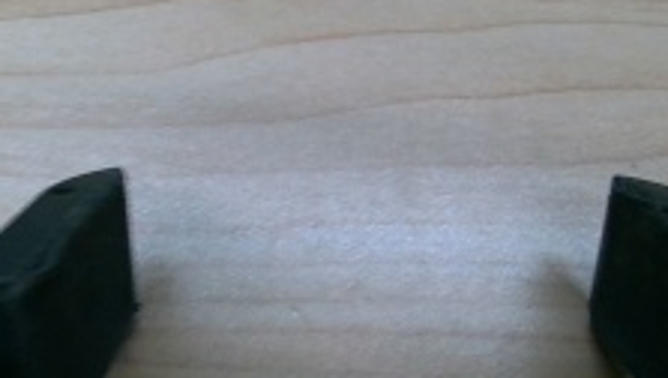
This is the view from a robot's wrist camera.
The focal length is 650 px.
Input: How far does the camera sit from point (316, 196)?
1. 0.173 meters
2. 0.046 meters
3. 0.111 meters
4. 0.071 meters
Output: 3
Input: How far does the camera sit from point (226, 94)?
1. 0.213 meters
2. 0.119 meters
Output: 2
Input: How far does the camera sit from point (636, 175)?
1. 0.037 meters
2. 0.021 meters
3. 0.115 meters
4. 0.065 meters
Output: 3
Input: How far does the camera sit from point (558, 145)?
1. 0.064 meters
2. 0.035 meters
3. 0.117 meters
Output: 3
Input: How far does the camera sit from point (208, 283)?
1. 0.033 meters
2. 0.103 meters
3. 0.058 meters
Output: 2
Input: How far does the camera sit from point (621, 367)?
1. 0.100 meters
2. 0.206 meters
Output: 1
